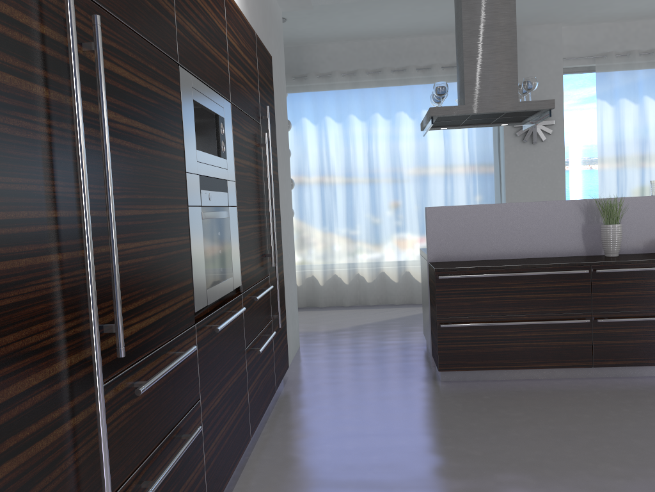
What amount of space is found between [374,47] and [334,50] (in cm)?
52

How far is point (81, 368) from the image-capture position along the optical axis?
1359 mm

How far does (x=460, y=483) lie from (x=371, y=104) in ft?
18.5

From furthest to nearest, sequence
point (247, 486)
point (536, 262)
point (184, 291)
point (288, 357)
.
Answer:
point (288, 357) > point (536, 262) > point (247, 486) > point (184, 291)

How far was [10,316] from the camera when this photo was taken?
1.10 metres

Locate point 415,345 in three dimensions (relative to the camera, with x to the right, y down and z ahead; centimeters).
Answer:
(83, 94, 536)

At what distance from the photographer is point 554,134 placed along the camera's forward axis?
7.21m

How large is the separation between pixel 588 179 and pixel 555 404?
15.5 feet

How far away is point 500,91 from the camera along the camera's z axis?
4.52 metres

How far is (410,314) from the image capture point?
22.6ft

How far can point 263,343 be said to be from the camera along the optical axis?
3504mm

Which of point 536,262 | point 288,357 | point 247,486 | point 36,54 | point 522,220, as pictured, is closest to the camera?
point 36,54

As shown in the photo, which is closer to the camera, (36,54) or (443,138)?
(36,54)

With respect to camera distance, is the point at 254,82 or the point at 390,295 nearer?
the point at 254,82

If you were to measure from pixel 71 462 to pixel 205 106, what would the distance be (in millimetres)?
1624

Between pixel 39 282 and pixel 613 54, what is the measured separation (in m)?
7.67

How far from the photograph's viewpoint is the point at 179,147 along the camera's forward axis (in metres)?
2.13

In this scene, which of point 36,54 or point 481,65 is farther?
point 481,65

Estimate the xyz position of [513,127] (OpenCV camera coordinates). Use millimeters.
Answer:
(2380, -1514, 7240)

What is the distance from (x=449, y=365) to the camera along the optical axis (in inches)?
164

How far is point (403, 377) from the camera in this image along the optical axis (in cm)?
439

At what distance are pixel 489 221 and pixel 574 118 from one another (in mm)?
3800

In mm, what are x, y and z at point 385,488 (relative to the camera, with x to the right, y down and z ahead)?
(272, 1140, 2670)
